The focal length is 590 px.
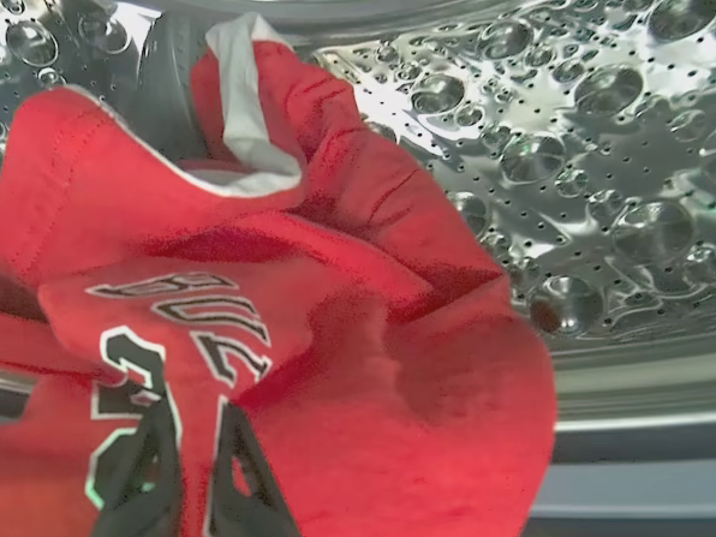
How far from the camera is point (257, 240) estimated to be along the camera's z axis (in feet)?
0.513

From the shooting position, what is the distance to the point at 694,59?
0.300 meters

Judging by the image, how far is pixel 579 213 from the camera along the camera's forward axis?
0.313 metres

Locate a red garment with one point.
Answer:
(375,379)

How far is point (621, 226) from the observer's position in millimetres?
305

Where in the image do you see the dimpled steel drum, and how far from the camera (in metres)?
[639, 90], 0.310 metres

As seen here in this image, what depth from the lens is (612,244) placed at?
0.305m

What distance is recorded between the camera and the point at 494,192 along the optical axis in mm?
328
